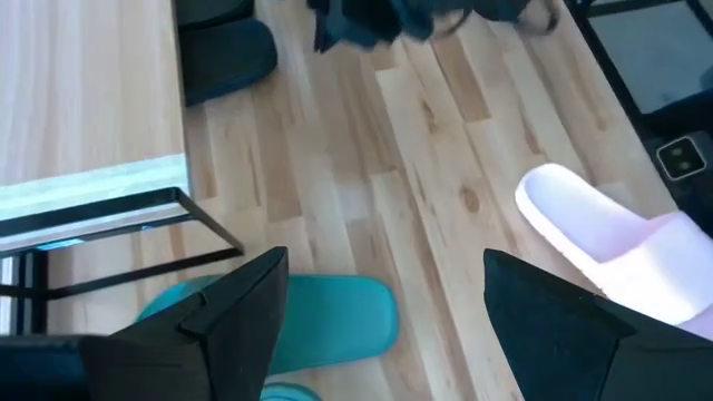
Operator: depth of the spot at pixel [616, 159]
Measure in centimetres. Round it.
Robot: about 46 cm
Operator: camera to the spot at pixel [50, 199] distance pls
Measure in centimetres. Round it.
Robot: about 25 cm
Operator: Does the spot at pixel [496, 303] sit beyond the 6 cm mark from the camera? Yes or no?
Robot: yes
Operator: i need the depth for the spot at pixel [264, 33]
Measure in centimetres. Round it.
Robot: about 46 cm
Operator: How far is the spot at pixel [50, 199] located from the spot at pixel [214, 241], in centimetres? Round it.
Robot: about 17 cm
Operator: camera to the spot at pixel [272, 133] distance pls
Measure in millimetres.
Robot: about 451 mm
